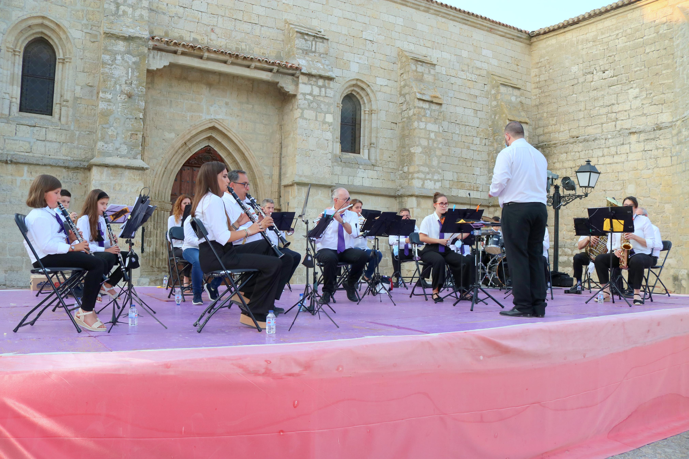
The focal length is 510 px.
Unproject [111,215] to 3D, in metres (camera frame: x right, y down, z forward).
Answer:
(-2.64, -0.15, 5.84)

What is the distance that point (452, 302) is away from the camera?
24.3 ft

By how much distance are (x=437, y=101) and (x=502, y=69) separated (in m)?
4.29

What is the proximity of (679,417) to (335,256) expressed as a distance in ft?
13.6

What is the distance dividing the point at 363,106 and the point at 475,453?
1381 centimetres

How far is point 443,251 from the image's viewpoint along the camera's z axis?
300 inches

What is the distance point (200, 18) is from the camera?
13.3 meters

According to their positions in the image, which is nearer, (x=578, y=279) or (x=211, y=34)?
(x=578, y=279)

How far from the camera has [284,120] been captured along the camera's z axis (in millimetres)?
14617

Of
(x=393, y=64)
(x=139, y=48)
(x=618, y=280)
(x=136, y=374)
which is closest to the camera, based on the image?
(x=136, y=374)

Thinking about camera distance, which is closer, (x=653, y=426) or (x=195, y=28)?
(x=653, y=426)

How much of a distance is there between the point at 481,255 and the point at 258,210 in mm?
8160

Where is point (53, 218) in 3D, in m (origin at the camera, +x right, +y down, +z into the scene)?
(-2.57, -0.10, 4.55)

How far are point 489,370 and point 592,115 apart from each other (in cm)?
1625

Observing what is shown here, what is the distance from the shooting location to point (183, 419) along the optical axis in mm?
2598

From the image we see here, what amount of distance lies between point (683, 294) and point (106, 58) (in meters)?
12.9

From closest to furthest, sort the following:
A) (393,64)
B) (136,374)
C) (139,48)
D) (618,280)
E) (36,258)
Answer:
(136,374) → (36,258) → (618,280) → (139,48) → (393,64)

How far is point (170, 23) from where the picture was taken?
12898 mm

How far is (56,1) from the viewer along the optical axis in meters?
11.9

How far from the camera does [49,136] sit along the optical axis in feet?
38.7

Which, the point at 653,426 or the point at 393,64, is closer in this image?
the point at 653,426

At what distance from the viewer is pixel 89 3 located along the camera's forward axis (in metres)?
12.2

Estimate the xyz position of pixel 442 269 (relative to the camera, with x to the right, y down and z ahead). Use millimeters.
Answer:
(1435, 583, 7527)
